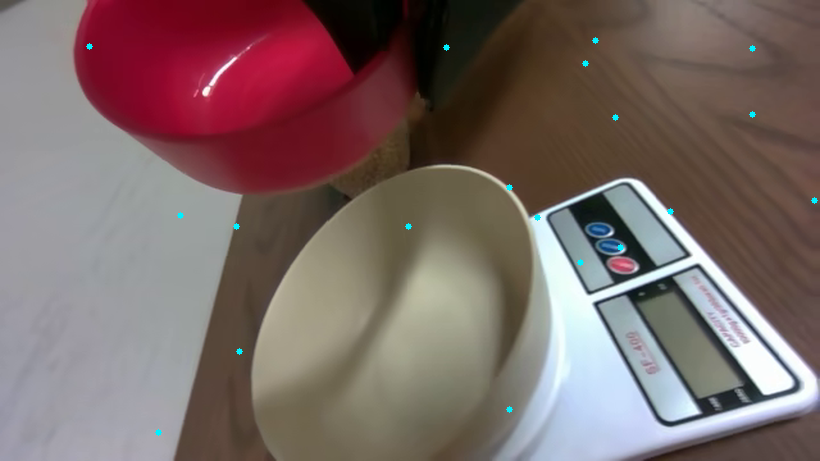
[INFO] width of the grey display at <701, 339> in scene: 2 centimetres
